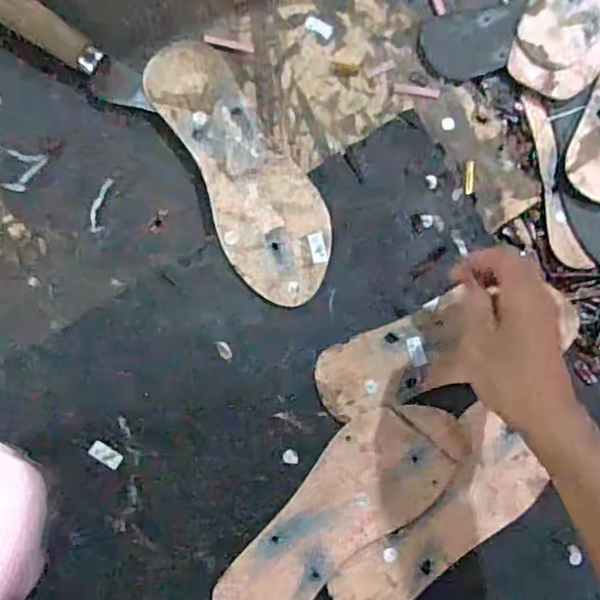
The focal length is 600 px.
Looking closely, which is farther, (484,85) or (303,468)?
(484,85)

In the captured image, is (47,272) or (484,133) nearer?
(47,272)

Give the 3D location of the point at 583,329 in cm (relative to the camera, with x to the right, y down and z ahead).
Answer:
(25.5, 2.7, 52.7)

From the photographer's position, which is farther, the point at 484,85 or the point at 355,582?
the point at 484,85

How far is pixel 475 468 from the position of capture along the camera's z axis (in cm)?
49.4

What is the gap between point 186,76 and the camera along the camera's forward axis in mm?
516

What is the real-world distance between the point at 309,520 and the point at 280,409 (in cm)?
9.2

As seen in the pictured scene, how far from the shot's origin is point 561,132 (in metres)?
0.56

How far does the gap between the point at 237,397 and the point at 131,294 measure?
11.8 centimetres

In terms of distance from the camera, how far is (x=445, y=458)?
1.583 ft

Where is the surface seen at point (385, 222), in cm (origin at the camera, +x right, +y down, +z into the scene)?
(7.3, -6.4, 51.4)

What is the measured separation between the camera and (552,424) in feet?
1.26

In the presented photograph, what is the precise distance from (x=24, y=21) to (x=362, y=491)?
0.46 metres

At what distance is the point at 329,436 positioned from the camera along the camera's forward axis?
484mm

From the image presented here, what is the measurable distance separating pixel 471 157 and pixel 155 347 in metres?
0.32

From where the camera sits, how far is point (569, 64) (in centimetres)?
56.1

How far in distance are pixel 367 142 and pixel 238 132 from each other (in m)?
0.11

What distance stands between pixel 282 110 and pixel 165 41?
10.8 centimetres

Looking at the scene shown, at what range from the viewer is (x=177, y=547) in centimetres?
47.1

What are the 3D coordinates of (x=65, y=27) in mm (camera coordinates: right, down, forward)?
(-183, -213, 508)

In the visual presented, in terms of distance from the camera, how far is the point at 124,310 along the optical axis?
0.49 m
